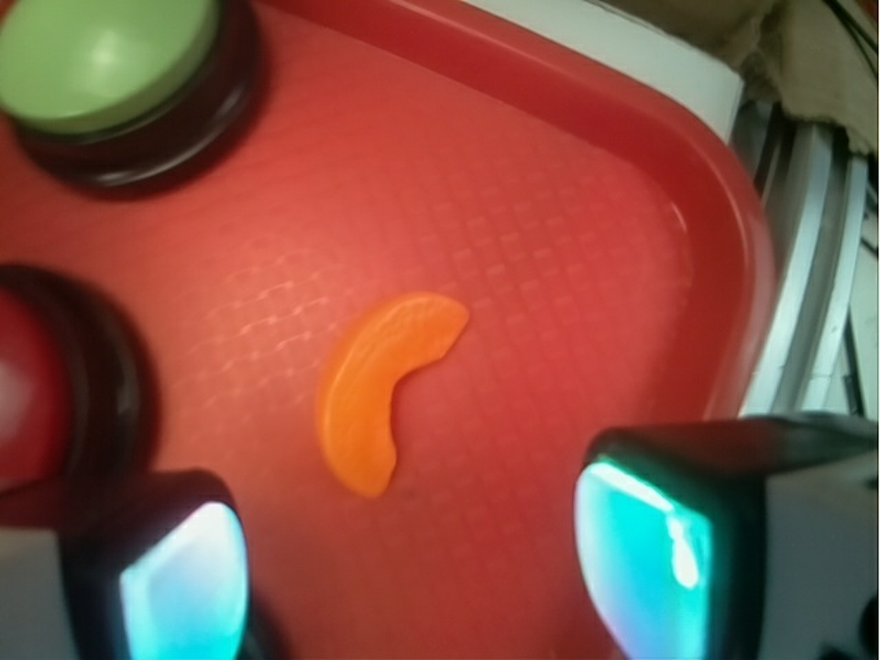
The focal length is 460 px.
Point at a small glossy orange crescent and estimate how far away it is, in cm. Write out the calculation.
Location: (385, 388)
Edge pixels: (334, 473), (423, 291)
Size in pixels = sqrt((423 - 334)^2 + (473 - 291)^2) = 203 px
Real size: about 5.5 cm
Depth = focal length * real size / size in pixels = 460 * 5.5 / 203 = 12.5 cm
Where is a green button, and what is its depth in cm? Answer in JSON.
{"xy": [105, 61], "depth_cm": 11.4}
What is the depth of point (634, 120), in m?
0.144
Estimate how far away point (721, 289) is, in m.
0.139
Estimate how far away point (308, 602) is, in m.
0.129
